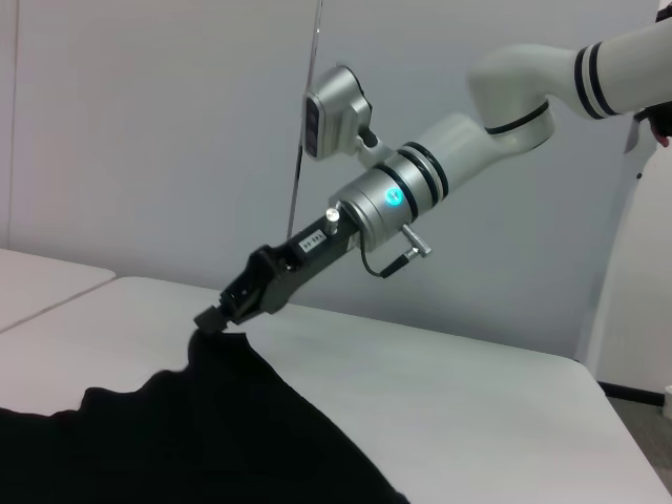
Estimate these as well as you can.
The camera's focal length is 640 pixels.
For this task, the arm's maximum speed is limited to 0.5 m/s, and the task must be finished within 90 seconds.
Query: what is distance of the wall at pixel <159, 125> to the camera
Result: 782 mm
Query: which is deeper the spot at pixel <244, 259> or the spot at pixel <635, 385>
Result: the spot at pixel <635, 385>
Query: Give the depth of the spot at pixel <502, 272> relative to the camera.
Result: 762 mm
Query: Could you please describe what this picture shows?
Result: The picture shows a jointed robotic arm with a camera-like attachment and a glowing blue light, its black gripper pinching a piece of black cloth over a white surface in front of a pale wall.
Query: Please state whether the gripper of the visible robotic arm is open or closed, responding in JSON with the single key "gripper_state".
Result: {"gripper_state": "closed"}
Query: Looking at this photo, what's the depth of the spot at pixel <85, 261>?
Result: 831 mm
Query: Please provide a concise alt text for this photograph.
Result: A white and silver robotic arm with a black gripper holds black fabric above a white table.
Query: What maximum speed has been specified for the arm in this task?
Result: 0.5 m/s
